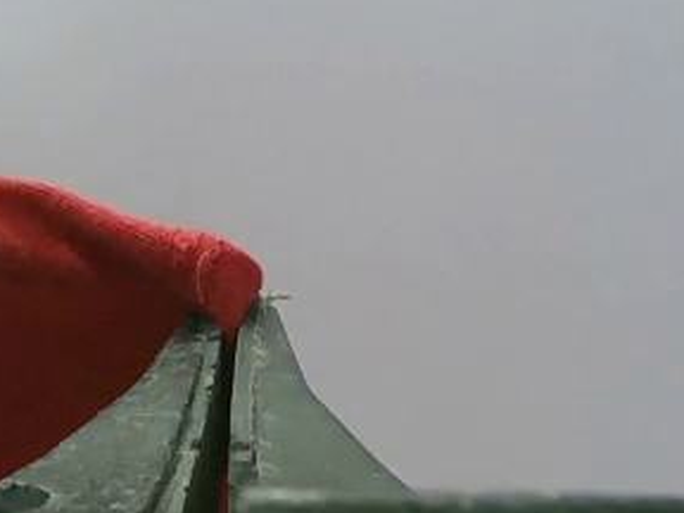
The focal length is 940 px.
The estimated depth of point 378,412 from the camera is 48 cm.
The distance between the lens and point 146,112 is 57 cm.
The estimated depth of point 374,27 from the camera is 48 cm.
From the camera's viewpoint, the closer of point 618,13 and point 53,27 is point 618,13.
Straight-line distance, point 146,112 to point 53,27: 11 cm.
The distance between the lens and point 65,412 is 16 cm.
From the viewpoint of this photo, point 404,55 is 47 cm away.
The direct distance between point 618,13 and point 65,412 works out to 33 cm.
